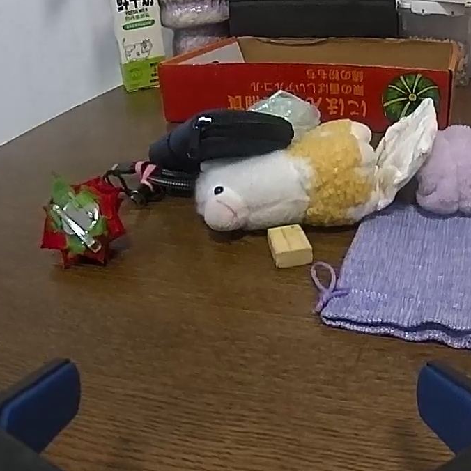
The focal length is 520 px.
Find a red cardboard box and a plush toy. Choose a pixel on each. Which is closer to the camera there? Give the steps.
Red cardboard box: at (371, 80), depth ≈ 48.7 cm
Plush toy: at (327, 178), depth ≈ 31.3 cm
Compare the depths: 31.3 < 48.7
Closer: plush toy
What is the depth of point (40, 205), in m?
0.425
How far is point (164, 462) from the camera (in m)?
0.191
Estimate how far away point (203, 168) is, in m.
0.353
